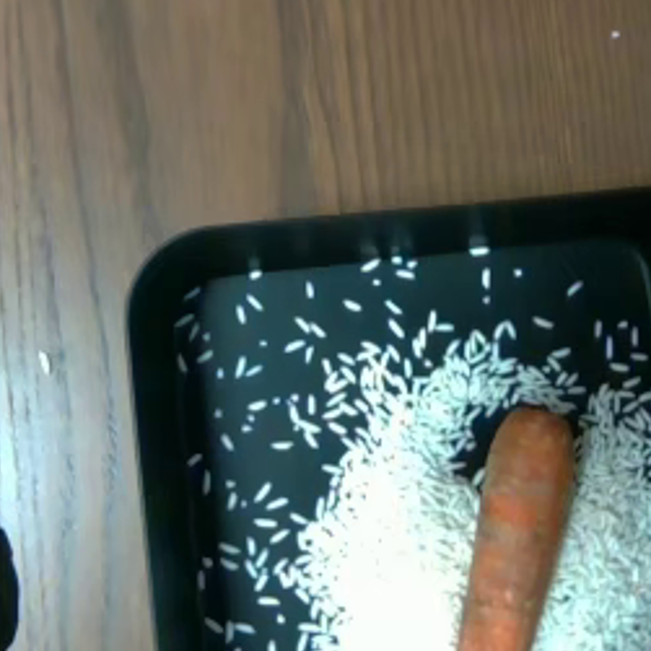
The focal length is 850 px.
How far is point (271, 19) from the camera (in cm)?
29.5
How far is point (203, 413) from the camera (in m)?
0.27
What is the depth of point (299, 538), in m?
0.27
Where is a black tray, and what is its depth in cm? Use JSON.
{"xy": [636, 242], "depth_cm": 30.0}
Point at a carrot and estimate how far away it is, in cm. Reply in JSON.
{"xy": [532, 449], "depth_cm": 26.5}
